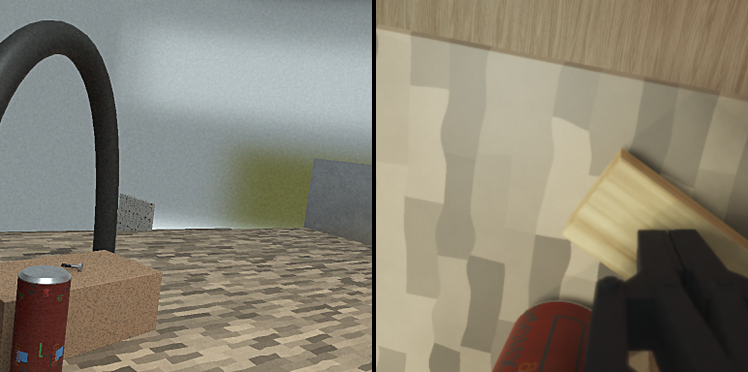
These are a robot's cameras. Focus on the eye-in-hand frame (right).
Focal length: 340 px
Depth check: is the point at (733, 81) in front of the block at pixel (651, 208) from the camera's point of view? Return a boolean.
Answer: False
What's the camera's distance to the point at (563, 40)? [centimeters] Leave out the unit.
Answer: 99.2
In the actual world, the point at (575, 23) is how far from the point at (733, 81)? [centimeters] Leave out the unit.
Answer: 49.0
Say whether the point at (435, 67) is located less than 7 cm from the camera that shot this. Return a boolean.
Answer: False
